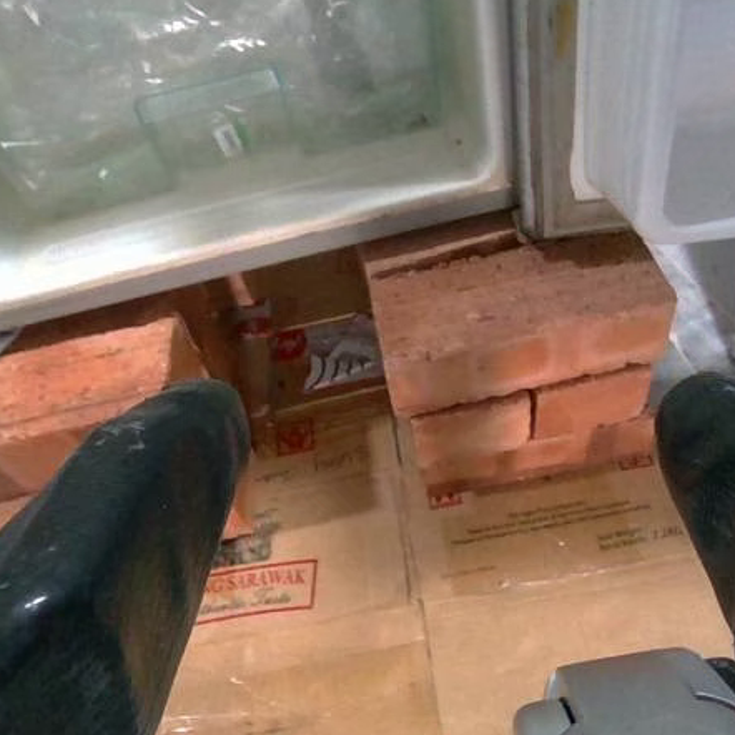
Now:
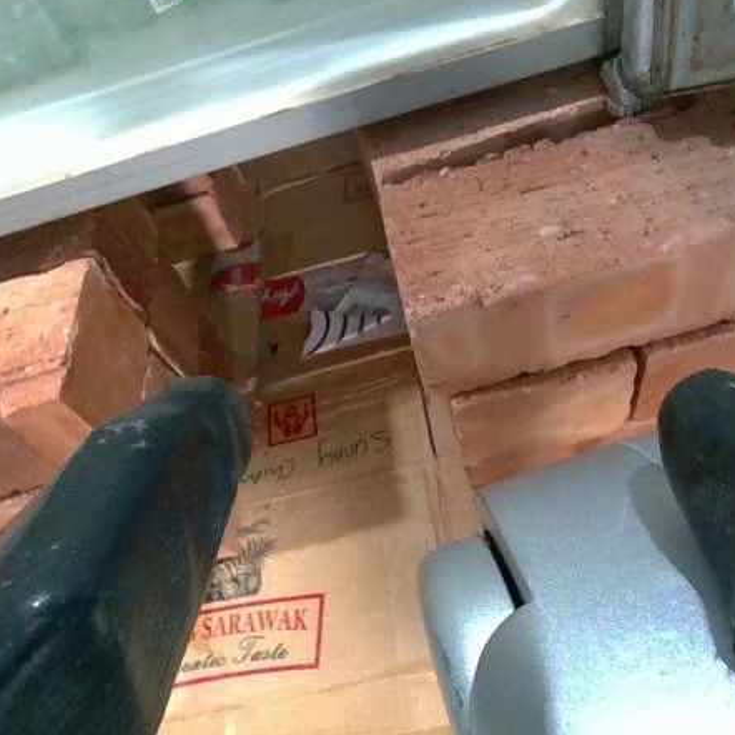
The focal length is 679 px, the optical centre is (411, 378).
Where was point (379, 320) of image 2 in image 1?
[363, 365]
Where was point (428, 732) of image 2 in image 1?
[388, 649]
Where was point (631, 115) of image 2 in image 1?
[530, 243]
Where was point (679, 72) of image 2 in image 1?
[548, 229]
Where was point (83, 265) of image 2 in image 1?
[171, 322]
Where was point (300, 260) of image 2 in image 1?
[302, 317]
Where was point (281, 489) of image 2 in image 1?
[286, 487]
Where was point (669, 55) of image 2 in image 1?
[542, 219]
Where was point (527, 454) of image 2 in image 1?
[462, 461]
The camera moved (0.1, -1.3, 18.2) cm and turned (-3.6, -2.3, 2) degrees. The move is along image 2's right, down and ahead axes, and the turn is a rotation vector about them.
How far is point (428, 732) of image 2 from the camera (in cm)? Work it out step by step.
Same point in image 1: (388, 649)
Lens distortion: small
Without the rotation = (388, 649) rotated by (3.6, 2.3, -2) degrees = (424, 601)
Shift in y = 601 - 732 = -131 px
Pixels from centre = 601 - 378 = 223 px
Depth = (focal length * move down - pixels from centre * move ahead) / shift = (679 * (-1.3) - 223 * 18.2) / (-131) = (-882.7 - 4058.6) / (-131) = -4941.3 / (-131) = 37.7 cm
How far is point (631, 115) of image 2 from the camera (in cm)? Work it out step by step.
Same point in image 1: (530, 243)
Lens distortion: small
Without the rotation = (530, 243) rotated by (3.6, 2.3, -2) degrees = (555, 192)
Shift in y = 192 - 115 = 77 px
Pixels from centre = 192 - 378 = -186 px
Depth = (focal length * move down - pixels from centre * move ahead) / shift = (679 * (-1.3) - (-186) * 18.2) / 77 = (-882.7 - (-3385.2)) / 77 = 2502.5 / 77 = 32.5 cm
